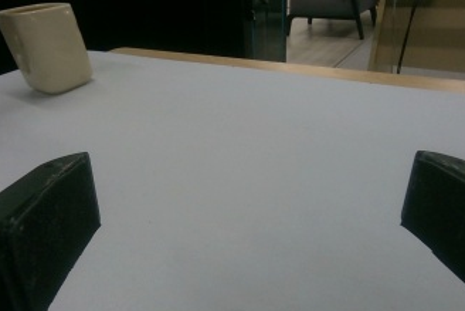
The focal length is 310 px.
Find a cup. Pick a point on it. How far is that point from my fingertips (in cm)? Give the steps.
Where the fingertips would meet: at (252, 188), depth ≈ 11.2 cm
Cup: at (38, 26), depth ≈ 39.4 cm
Ahead = object depth - fingertip depth = 39.4 - 11.2 = 28.2 cm
Right of the fingertips ≈ -25.2 cm
Down from the fingertips ≈ -19.2 cm
Total distance = sqrt(ahead^2 + right^2 + down^2) = sqrt(28.2^2 + (-25.2)^2 + (-19.2)^2) = 42.4 cm
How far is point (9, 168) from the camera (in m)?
0.29
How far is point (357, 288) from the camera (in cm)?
16.0
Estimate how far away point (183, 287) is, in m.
0.17
